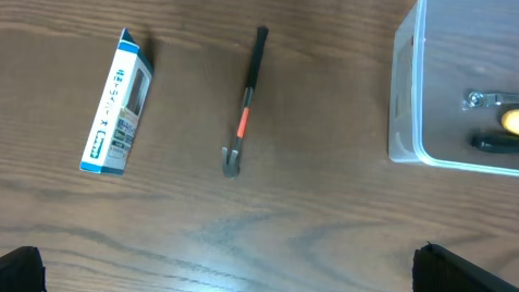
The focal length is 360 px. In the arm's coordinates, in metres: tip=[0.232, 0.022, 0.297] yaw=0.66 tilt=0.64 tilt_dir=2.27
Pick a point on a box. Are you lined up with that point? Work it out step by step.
Box: pixel (119, 113)
Spot straight below the gripper: (244, 218)
Error right in the picture ≈ -0.124 m
Error up in the picture ≈ 0.101 m
Picture right, in the arm's axes = (cos(yaw), sin(yaw)) = (cos(0.66), sin(0.66)) = (0.790, 0.613)
Picture up, in the arm's axes = (-sin(yaw), cos(yaw)) = (-0.613, 0.790)
Move = error right × picture right + error up × picture up = -0.124 × (0.790, 0.613) + 0.101 × (-0.613, 0.790) = (-0.160, 0.004) m
Target = tip + move = (0.232, 0.022) + (-0.160, 0.004) = (0.072, 0.026) m
Distance to move = √((-0.160)² + 0.004²) = 0.160 m
Lined up (within 0.02 m)? 0.160 ≥ 0.02, so no
